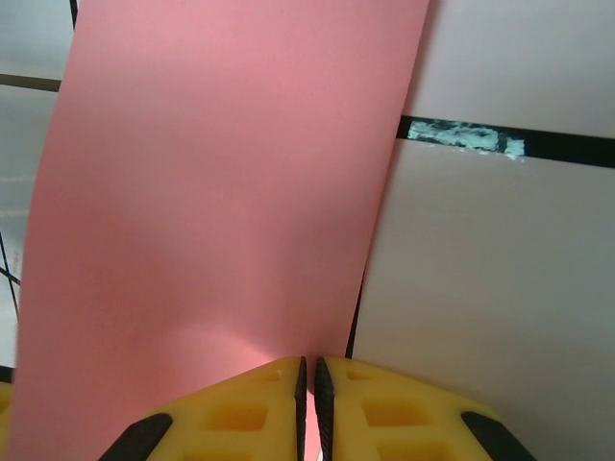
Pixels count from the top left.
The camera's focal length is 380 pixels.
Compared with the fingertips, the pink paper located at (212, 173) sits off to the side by 25 millimetres left.
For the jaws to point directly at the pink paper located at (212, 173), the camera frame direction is up.
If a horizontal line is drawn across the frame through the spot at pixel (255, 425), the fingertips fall above it.
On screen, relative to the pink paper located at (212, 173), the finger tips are lower.
